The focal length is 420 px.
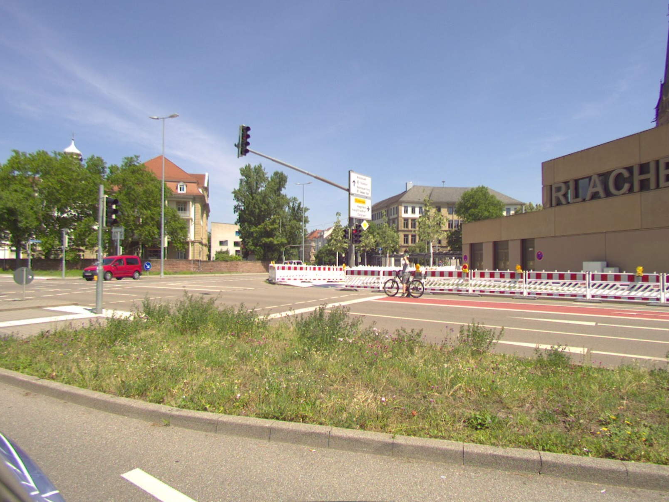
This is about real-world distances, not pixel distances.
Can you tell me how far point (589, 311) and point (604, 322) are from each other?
227 cm

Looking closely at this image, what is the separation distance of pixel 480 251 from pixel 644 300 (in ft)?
62.9

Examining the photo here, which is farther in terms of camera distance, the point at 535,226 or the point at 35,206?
the point at 35,206

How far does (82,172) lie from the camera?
67.3m

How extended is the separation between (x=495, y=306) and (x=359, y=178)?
38.7ft

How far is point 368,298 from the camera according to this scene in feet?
53.2

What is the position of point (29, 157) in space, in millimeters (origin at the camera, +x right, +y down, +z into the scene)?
(-47359, -14093, 66268)

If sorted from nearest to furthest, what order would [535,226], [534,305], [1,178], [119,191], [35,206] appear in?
[534,305] → [535,226] → [35,206] → [1,178] → [119,191]

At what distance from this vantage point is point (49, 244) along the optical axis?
2568 inches

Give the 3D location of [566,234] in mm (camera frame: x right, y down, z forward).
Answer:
(13663, -950, 24094)

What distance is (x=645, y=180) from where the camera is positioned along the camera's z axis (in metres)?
19.8

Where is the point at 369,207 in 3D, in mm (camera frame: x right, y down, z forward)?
(1985, -2322, 23093)

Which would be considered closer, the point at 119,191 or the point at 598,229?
the point at 598,229

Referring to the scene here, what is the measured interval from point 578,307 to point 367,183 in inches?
522

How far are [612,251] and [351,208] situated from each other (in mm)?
13809

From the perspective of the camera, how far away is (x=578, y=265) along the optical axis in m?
23.3

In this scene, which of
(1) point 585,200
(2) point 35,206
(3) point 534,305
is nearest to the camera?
(3) point 534,305

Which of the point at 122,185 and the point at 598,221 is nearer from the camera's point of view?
the point at 598,221

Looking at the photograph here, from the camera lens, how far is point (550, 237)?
25.5 m

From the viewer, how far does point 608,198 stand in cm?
2149

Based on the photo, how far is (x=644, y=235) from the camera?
64.4 feet

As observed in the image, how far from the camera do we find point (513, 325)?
9.51m

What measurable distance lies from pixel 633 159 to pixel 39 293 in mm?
29662
